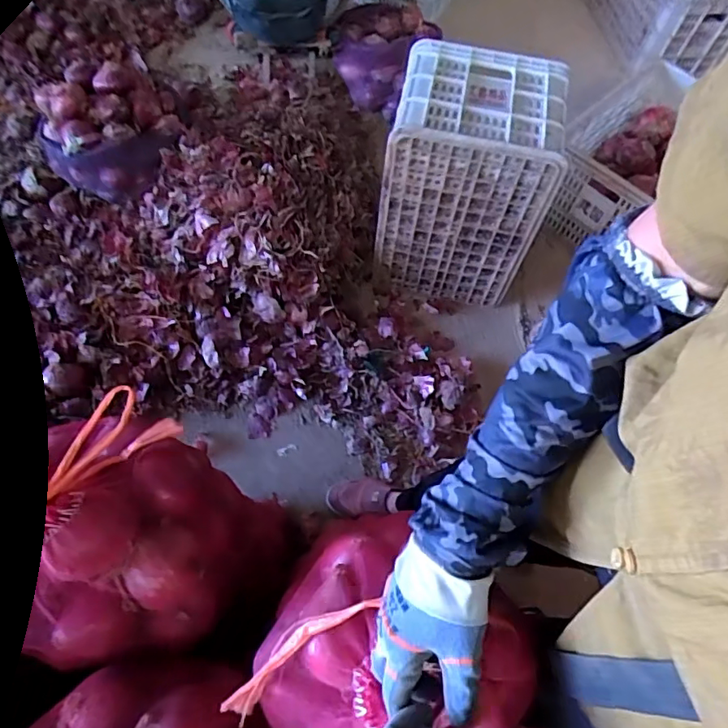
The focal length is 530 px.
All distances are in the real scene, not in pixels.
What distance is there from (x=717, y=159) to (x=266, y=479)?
111.3cm

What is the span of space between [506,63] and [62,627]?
49.71 inches

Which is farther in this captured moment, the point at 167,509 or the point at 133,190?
the point at 133,190

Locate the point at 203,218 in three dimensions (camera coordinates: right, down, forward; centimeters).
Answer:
(-40.5, -36.6, 132.4)

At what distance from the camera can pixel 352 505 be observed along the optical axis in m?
1.159

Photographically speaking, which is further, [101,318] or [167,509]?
[101,318]

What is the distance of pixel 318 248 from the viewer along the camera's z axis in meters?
1.309

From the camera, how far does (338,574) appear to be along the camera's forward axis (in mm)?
539

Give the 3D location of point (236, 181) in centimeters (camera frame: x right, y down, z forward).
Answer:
(-32.7, -46.7, 134.3)

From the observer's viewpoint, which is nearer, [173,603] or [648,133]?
[173,603]

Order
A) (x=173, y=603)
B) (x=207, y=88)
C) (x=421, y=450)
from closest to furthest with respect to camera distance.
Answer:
(x=173, y=603) < (x=421, y=450) < (x=207, y=88)

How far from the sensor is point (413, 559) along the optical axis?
0.381m

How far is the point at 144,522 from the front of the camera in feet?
1.822

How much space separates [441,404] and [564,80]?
0.769 m

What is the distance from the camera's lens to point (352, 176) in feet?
5.208

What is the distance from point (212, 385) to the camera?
130.8 cm

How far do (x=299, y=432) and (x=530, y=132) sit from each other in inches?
32.74

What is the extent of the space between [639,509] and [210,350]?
1196 mm

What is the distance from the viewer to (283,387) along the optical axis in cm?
131.5

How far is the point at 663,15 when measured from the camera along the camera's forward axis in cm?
174.0

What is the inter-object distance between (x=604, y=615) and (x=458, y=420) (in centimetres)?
94.6

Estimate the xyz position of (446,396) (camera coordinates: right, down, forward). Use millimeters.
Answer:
(201, 78, 1280)

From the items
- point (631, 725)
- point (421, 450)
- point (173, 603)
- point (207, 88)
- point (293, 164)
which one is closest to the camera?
point (631, 725)
